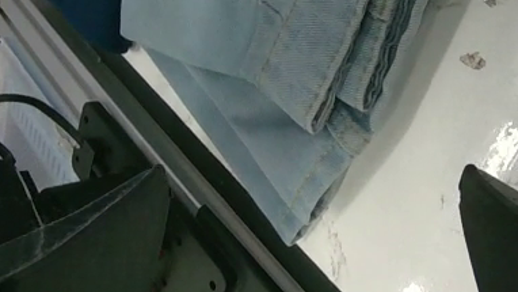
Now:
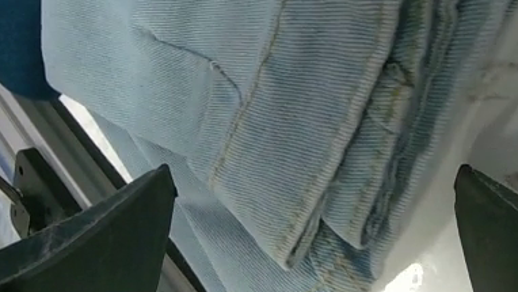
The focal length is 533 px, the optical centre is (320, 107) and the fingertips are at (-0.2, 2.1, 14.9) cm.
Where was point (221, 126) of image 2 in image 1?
[266, 42]
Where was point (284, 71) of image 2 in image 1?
out of view
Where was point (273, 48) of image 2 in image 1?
out of view
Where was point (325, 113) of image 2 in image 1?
[341, 12]
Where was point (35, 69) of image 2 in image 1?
[113, 25]
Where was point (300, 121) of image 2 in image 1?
[325, 20]
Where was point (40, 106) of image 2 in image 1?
[104, 67]
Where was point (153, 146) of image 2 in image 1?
[209, 72]
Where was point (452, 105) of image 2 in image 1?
[423, 2]
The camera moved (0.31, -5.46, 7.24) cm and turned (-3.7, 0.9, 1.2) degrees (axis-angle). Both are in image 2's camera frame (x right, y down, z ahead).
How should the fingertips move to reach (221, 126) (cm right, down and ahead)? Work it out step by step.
Same point in image 1: (266, 42)
Lens distortion: small
Corrected for the turn = (266, 42) rotated by (3.7, -0.9, -1.2) degrees = (255, 8)
Disparity in y = 8 - 126 = -118 px
Pixels from centre = 8 - 107 = -99 px
Depth = (focal length * move down - pixels from centre * move ahead) / disparity = (533 * (-5.46) - (-99) * 7.24) / (-118) = (-2910.18 - (-716.76)) / (-118) = -2193.42 / (-118) = 18.6 cm
Right of the camera = (x - centre x) * depth / focal length = (221 - 320) * 18.6 / 533 = -3.5 cm
Down from the camera = (y - centre y) * depth / focal length = (126 - 107) * 18.6 / 533 = 0.7 cm
Offset = (right, down, depth) - fingertips = (-3.5, 0.7, 18.6) - (-0.2, 2.1, 14.9) = (-3.3, -1.4, 3.7) cm
Is that point where the fingertips would close? no
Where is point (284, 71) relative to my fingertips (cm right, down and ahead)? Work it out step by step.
Same point in image 1: out of view, so can't triangulate
Depth by eye ≈ 15.4 cm
Right of the camera = (x - centre x) * depth / focal length = (284 - 320) * 15.4 / 533 = -1.0 cm
Down from the camera = (y - centre y) * depth / focal length = (71 - 107) * 15.4 / 533 = -1.0 cm
Offset = (right, down, depth) - fingertips = (-1.0, -1.0, 15.4) - (-0.2, 2.1, 14.9) = (-0.8, -3.1, 0.5) cm
Is that point where the fingertips would close? no
